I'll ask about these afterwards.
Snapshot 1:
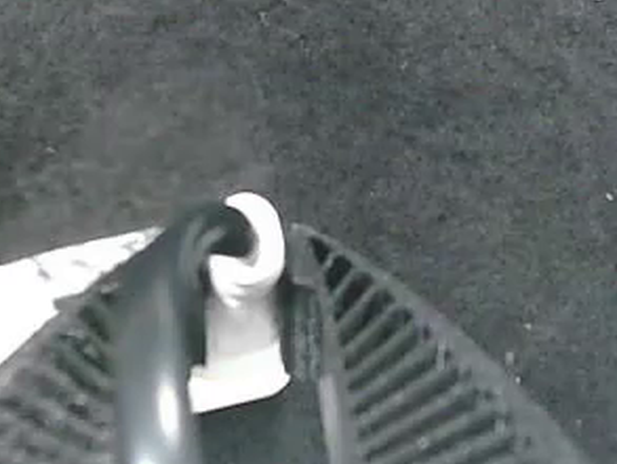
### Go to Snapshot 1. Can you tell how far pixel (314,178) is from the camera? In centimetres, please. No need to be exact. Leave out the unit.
18

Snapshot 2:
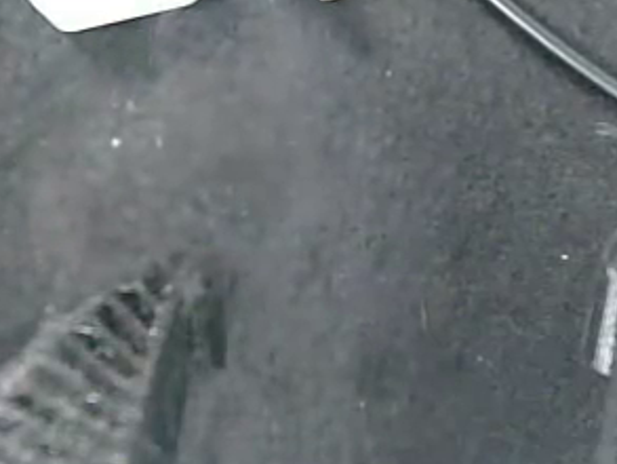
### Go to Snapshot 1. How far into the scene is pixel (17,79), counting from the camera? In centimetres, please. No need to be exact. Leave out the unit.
18

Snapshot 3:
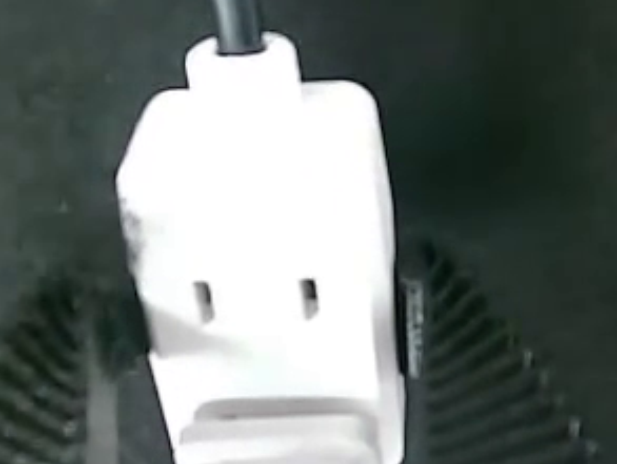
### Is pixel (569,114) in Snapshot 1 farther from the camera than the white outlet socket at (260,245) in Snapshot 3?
Yes

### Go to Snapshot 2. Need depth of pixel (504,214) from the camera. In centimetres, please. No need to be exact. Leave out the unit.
17

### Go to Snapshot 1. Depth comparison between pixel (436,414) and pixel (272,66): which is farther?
pixel (272,66)

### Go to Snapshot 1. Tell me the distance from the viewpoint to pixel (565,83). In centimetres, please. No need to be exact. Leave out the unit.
19

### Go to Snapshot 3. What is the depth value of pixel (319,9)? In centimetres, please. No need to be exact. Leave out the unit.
15

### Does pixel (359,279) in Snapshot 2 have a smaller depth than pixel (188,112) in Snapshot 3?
No

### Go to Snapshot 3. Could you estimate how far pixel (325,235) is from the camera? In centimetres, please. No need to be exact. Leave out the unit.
11

